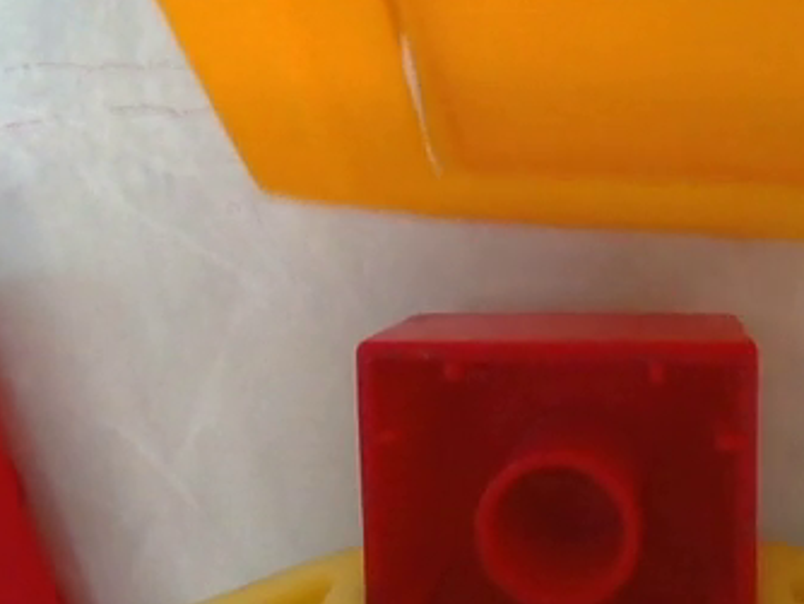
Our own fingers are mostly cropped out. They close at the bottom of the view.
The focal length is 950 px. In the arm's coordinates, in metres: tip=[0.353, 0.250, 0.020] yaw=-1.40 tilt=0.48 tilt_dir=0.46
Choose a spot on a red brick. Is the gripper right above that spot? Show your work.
Red brick: at (557, 552)
Spot straight below the gripper: (560, 598)
Offset right in the picture ≈ 0.002 m
Offset up in the picture ≈ 0.009 m
Picture right, in the arm's axes = (cos(yaw), sin(yaw)) = (cos(-1.40), sin(-1.40)) = (0.170, -0.985)
Picture up, in the arm's axes = (-sin(yaw), cos(yaw)) = (0.985, 0.170)
Move = offset right × picture right + offset up × picture up = 0.002 × (0.170, -0.985) + 0.009 × (0.985, 0.170) = (0.009, 0.000) m
Goal = tip + move = (0.353, 0.250) + (0.009, 0.000) = (0.362, 0.250) m
Distance to move = √(0.009² + 0.000²) = 0.009 m
Lined up (within 0.02 m)? 0.009 < 0.02, so yes
